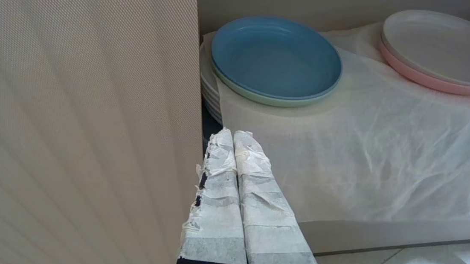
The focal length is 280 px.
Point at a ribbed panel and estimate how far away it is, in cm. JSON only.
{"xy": [64, 128], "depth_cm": 27.5}
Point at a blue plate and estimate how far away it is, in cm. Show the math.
Position in the image: (275, 57)
Edge pixels: (212, 44), (341, 71)
Span in pixels = √((341 - 212)² + (71 - 44)²) = 132 px
Real span ≈ 19.2 cm
Distance from the camera = focal length × real span / span in pixels = 280 × 19.2 / 132 = 40.7 cm
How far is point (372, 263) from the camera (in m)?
0.674
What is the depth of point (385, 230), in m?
0.572
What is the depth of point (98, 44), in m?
0.213
